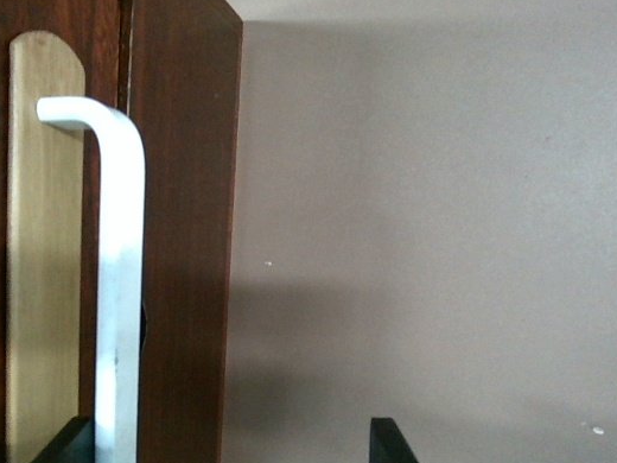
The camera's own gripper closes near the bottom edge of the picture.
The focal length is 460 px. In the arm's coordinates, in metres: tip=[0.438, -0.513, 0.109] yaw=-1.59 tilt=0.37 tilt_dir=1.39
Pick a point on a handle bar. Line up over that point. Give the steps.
Handle bar: pixel (116, 333)
Going straight down, the gripper lands at: (318, 363)
Offset right in the image ≈ -0.022 m
Offset up in the image ≈ 0.045 m
Image right, in the arm's axes = (cos(yaw), sin(yaw)) = (cos(-1.59), sin(-1.59)) = (-0.019, -1.000)
Image up, in the arm's axes = (-sin(yaw), cos(yaw)) = (1.000, -0.019)
Move = offset right * image right + offset up * image up = -0.022 * (-0.019, -1.000) + 0.045 * (1.000, -0.019) = (0.045, 0.021) m
Goal = tip + move = (0.438, -0.513) + (0.045, 0.021) = (0.483, -0.492) m
Distance to move = sqrt(0.045^2 + 0.021^2) = 0.050 m
Lined up before moving (within 0.02 m)? 0.050 >= 0.02, so no
